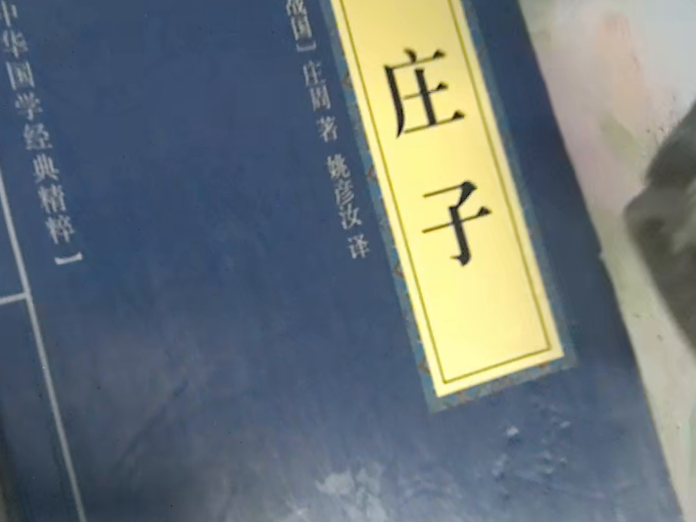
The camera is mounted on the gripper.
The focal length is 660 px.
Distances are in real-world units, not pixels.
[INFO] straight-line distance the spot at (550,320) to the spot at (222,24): 9.3 cm
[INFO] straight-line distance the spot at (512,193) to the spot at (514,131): 1.4 cm
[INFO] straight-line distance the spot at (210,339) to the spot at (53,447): 3.2 cm
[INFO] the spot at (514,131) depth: 16.4 cm
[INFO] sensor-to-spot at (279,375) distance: 12.1 cm
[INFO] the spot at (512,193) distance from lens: 16.1 cm
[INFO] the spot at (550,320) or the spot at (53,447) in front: the spot at (53,447)
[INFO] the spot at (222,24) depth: 12.9 cm
